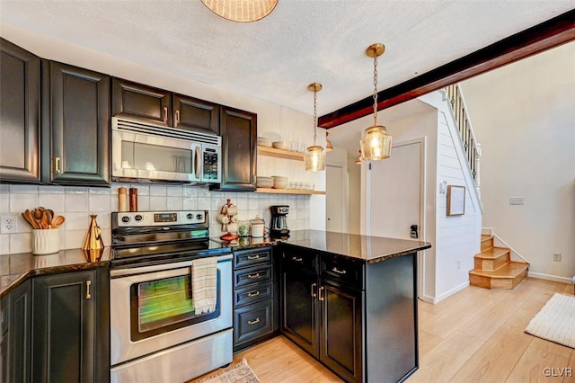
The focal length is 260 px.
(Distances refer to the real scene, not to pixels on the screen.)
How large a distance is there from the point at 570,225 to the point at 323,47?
199 inches

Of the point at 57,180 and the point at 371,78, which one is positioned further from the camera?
the point at 371,78

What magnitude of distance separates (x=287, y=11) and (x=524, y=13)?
1.50m

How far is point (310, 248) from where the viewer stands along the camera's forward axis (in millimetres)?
2072

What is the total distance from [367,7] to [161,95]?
164cm

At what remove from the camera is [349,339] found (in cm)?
180

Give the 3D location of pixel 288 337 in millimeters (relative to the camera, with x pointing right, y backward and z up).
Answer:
(13, -2404, -1364)

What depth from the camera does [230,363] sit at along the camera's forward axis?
7.00 ft

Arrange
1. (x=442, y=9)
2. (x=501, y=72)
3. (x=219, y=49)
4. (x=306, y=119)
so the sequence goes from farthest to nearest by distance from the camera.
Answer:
(x=501, y=72)
(x=306, y=119)
(x=219, y=49)
(x=442, y=9)

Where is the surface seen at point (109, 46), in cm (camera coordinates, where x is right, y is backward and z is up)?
(-141, -204, 115)

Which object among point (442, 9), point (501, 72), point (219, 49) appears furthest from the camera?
point (501, 72)

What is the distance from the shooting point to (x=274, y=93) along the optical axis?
9.57ft

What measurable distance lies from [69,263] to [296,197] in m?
2.32

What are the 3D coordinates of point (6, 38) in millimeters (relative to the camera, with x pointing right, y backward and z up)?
(-1971, -1806, 1075)

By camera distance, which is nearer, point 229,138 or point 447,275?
point 229,138

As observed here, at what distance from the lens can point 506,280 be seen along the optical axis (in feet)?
12.6

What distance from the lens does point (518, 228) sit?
4633mm

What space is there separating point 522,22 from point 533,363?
103 inches

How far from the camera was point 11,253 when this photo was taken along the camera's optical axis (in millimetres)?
1745

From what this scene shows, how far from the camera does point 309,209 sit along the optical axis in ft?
11.4

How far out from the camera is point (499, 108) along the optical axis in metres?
4.90

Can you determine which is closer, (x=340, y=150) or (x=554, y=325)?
(x=554, y=325)

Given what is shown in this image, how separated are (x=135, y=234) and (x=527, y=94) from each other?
6.37 m
